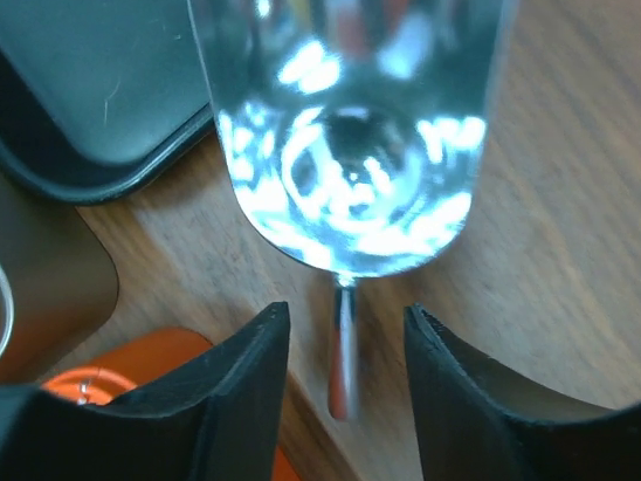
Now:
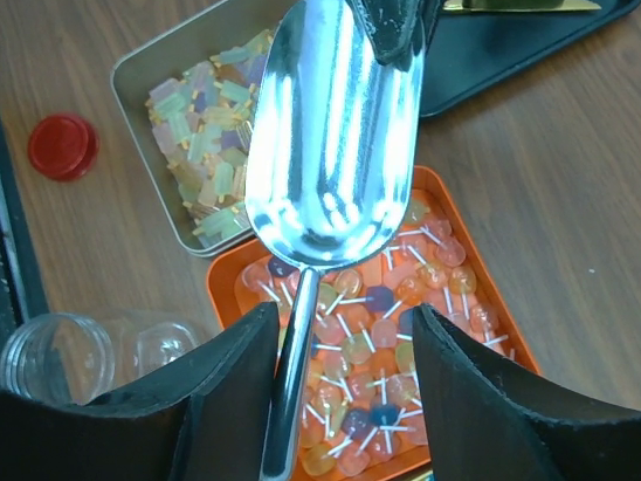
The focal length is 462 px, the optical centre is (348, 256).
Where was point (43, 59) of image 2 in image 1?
out of view
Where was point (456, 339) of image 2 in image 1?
on the gripper
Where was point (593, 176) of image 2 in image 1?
[507, 260]
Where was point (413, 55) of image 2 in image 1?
moved
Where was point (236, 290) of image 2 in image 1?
out of view
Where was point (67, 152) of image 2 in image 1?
out of view
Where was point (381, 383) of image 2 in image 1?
out of view
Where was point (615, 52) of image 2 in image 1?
out of view
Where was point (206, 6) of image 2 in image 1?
out of view
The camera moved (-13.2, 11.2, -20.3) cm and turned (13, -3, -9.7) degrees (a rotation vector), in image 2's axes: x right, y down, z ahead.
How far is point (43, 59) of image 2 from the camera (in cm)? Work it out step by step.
Same point in image 1: out of view, so can't triangulate
Estimated depth: about 45.5 cm
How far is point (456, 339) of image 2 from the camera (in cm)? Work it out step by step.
Same point in image 1: it moves with the camera, so can't triangulate
Estimated depth: about 10.8 cm
